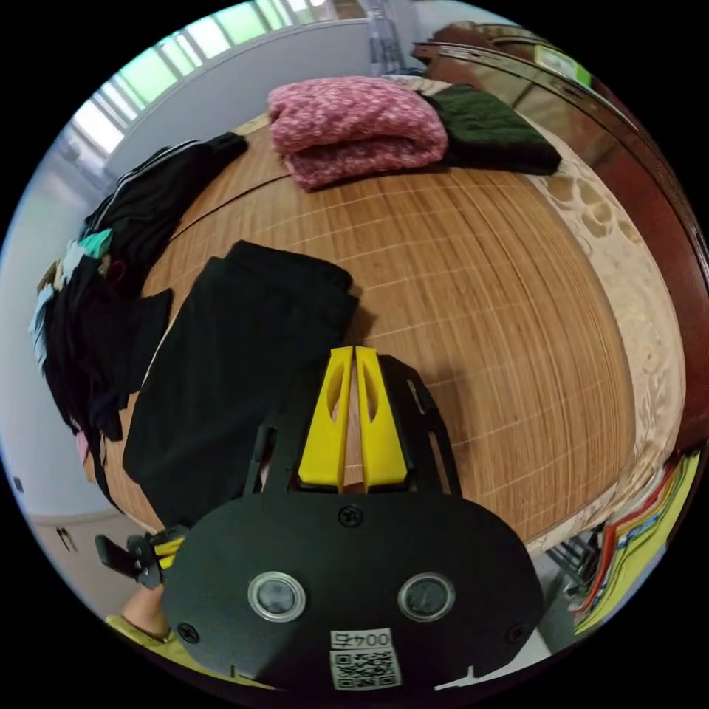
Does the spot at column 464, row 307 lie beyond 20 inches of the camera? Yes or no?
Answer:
no
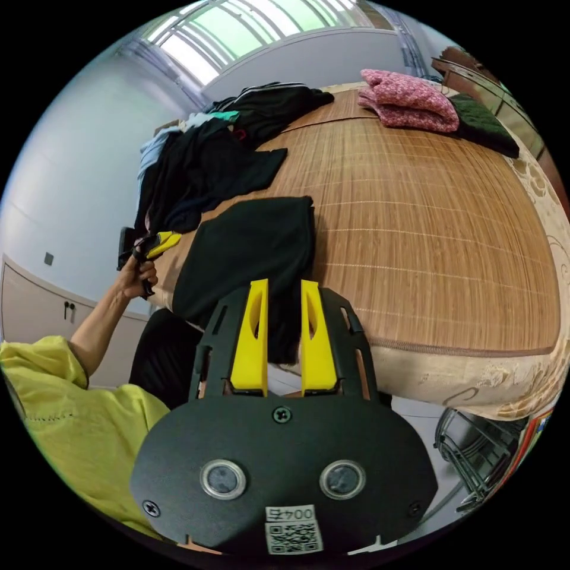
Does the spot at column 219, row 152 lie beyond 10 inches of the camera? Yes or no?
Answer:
yes
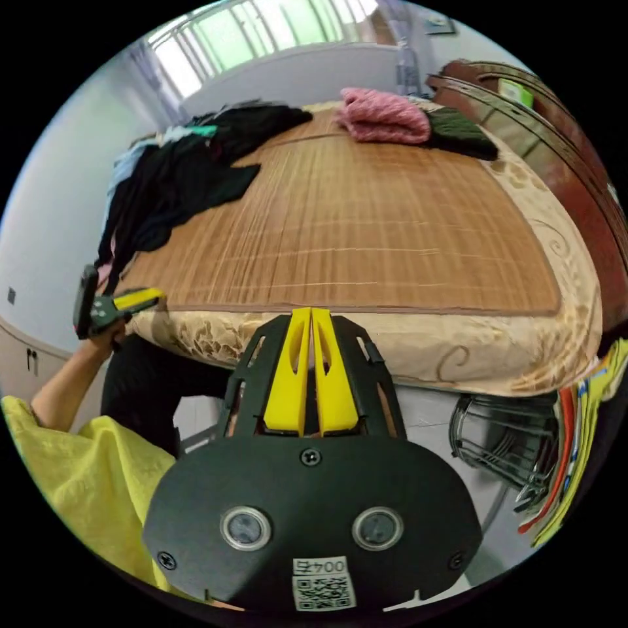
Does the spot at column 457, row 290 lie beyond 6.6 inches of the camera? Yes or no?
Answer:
yes
